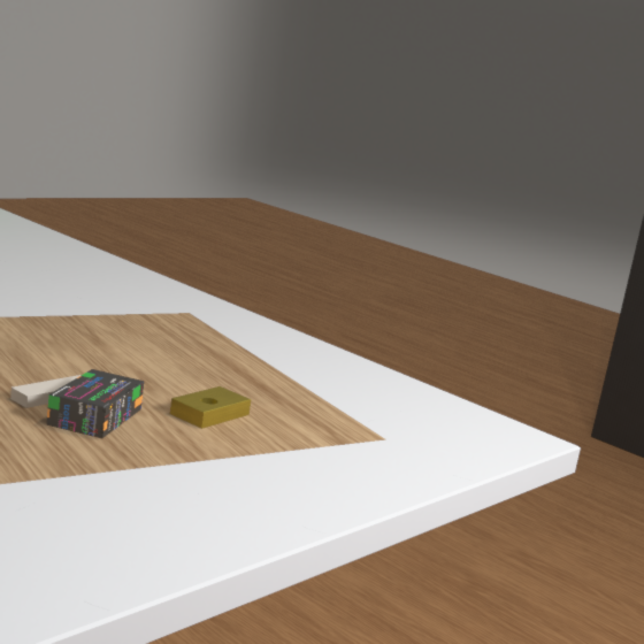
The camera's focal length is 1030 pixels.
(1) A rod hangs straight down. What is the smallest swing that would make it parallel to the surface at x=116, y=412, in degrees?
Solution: 0°
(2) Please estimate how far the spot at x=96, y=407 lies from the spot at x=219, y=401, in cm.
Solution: 13 cm
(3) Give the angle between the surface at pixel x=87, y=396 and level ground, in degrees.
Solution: 1°
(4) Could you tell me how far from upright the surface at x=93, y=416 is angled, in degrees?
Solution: 0°
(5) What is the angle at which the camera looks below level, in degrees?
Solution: 15°
